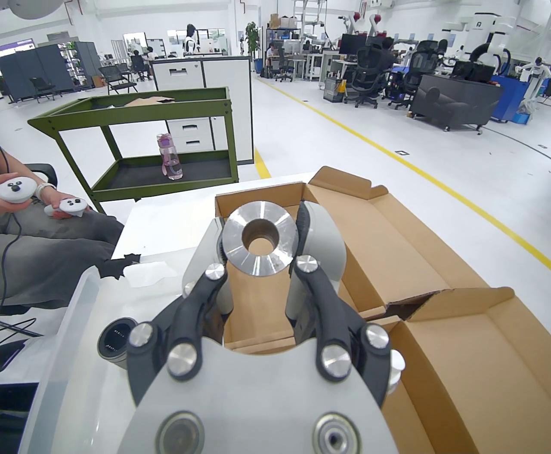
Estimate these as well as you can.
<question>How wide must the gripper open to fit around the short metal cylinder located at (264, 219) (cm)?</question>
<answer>About 4.0 cm.</answer>
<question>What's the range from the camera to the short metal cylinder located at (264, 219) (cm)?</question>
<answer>Approximately 11.2 cm.</answer>
